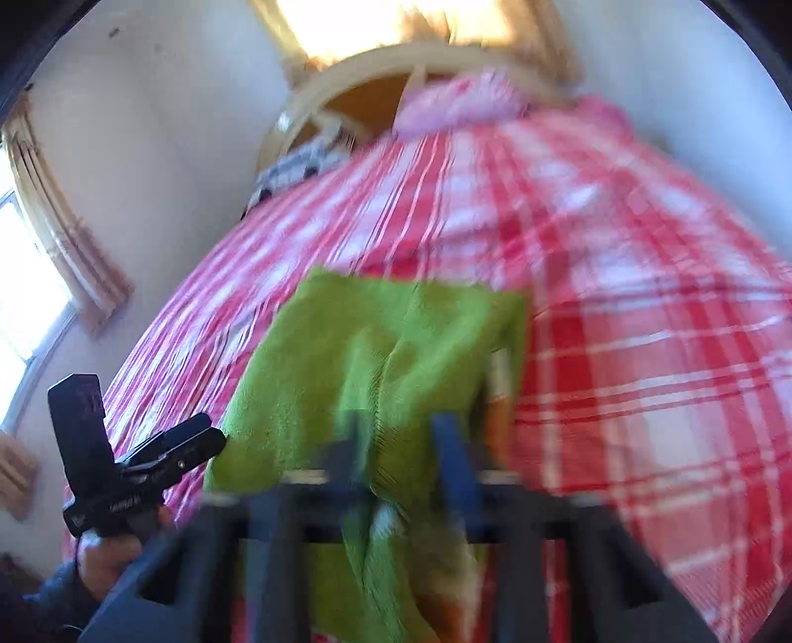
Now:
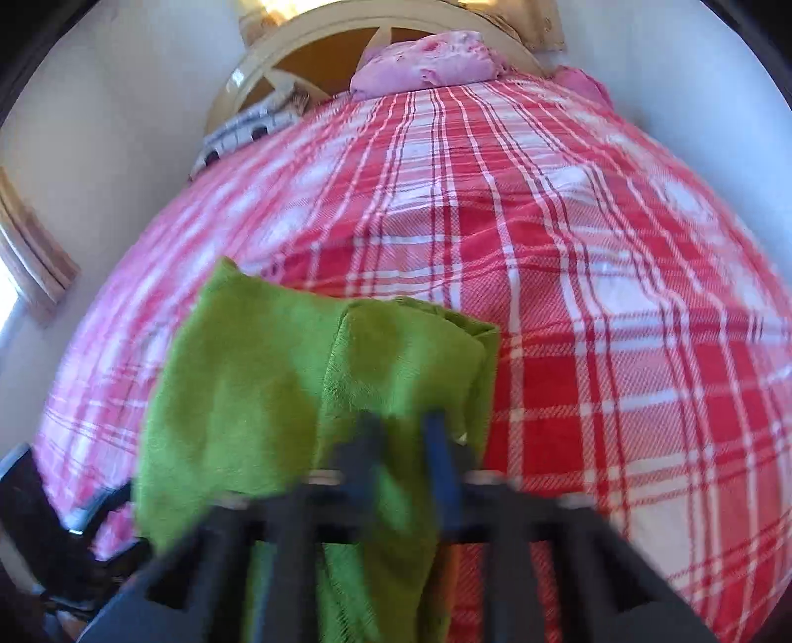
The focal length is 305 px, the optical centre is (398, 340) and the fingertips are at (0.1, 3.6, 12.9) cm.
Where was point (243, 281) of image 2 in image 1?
[335, 275]
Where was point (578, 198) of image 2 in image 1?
[590, 211]
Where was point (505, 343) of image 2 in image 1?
[534, 313]
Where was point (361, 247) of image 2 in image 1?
[423, 258]
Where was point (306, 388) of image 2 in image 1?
[388, 343]
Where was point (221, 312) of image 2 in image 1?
[321, 296]
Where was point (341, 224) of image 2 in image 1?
[406, 242]
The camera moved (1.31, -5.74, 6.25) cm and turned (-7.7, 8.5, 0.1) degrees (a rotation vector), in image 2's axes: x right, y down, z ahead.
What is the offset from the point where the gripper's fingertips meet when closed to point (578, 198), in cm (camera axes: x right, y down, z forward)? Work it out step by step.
Match in image 1: (590, 211)
Lens distortion: too large to triangulate
Estimated depth ~ 22.4 cm
Right of the camera ~ 16.8 cm
Down from the camera ~ -13.3 cm
Offset = (right, down, depth) - fingertips = (16.8, -13.3, 22.4) - (0.1, 3.6, 12.9) = (16.7, -16.9, 9.5) cm
Between the fingers? no
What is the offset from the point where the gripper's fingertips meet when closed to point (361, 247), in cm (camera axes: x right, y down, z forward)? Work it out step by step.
Match in image 1: (423, 258)
Lens distortion: small
Without the rotation = (423, 258) rotated by (7.7, -8.5, -0.1) degrees = (378, 212)
Shift in y = 212 - 247 = -35 px
Pixels from centre = 212 - 340 = -128 px
Depth = (focal length * move down - pixels from centre * move ahead) / shift = (305 * (-5.74) - (-128) * 6.25) / (-35) = (-1750.7 - (-800)) / (-35) = -950.7 / (-35) = 27.2 cm
Right of the camera ~ -3.5 cm
Down from the camera ~ -8.6 cm
Offset = (right, down, depth) - fingertips = (-3.5, -8.6, 27.2) - (0.1, 3.6, 12.9) = (-3.6, -12.2, 14.3) cm
Between the fingers? no
